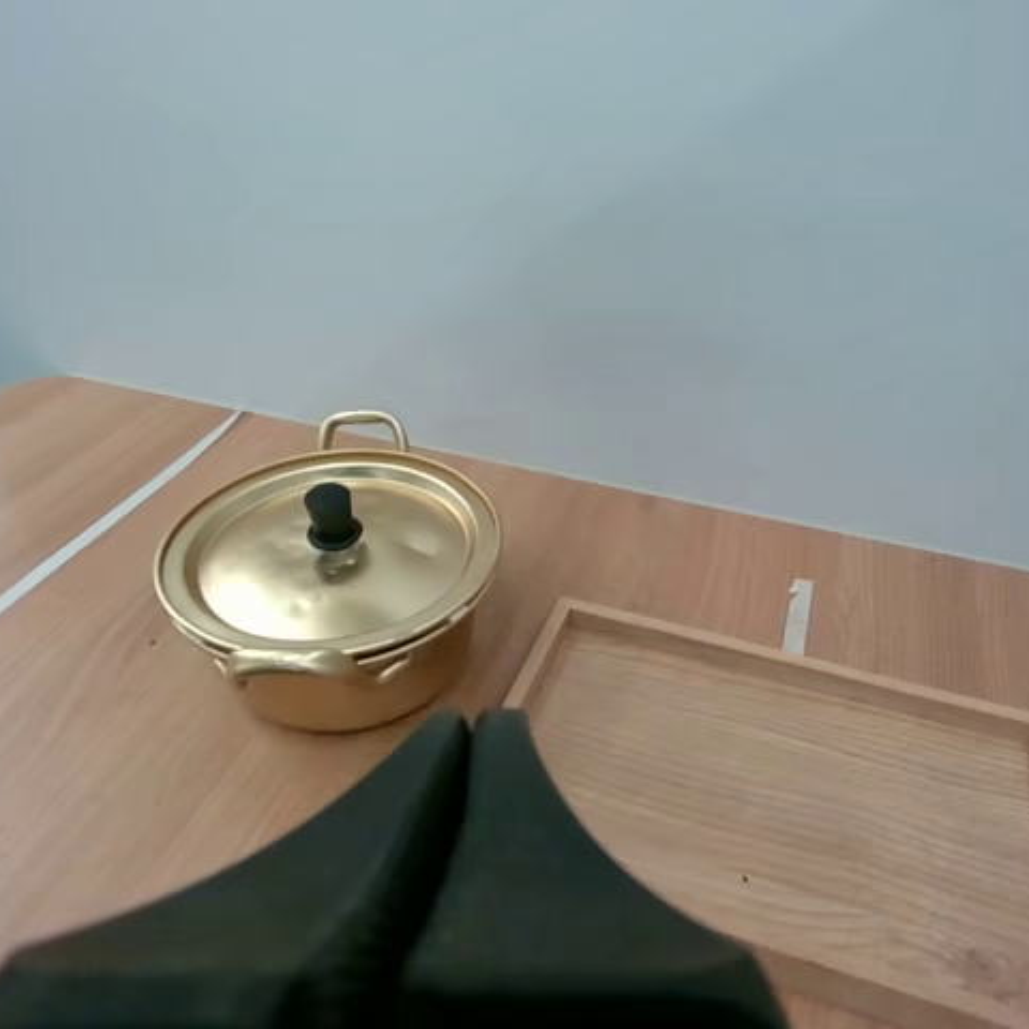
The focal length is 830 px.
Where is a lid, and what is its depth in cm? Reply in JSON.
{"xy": [247, 560], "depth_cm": 38.4}
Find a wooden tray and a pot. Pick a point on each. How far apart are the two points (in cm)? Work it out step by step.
Wooden tray: at (800, 785), depth ≈ 37.2 cm
Pot: at (337, 684), depth ≈ 36.4 cm
Offset in the image plane ≈ 21.1 cm
Depth offset = 37.2 - 36.4 = 0.8 cm
Distance = √(offset in the image plane² + depth offset²) = √(21.1² + 0.8²) = 21.1 cm
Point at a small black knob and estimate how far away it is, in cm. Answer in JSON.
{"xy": [331, 515], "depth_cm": 38.7}
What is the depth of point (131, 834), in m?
0.35
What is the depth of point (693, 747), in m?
0.39
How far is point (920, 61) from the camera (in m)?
0.39
